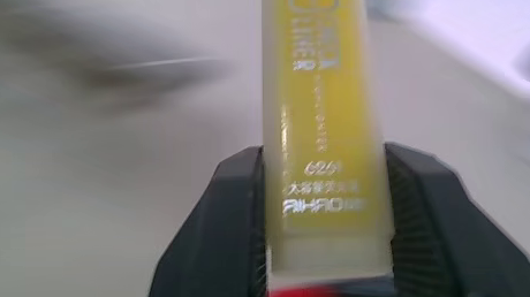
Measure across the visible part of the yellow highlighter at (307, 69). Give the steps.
Actual span ≈ 2.2 cm
Endpoints: (263, 72), (366, 66)
Apparent span = sqrt((366 - 263)^2 + (72 - 66)^2) = 103 px
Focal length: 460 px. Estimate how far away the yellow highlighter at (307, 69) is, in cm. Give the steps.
Depth = focal length * actual span / apparent span = 460 * 2.2 / 103 = 9.8 cm
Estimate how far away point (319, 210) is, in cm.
8.4
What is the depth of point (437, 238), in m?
0.065
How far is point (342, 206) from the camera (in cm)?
8.4
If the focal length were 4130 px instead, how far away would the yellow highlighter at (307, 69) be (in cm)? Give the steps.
Depth = focal length * actual span / apparent span = 4130 * 2.2 / 103 = 88.2 cm
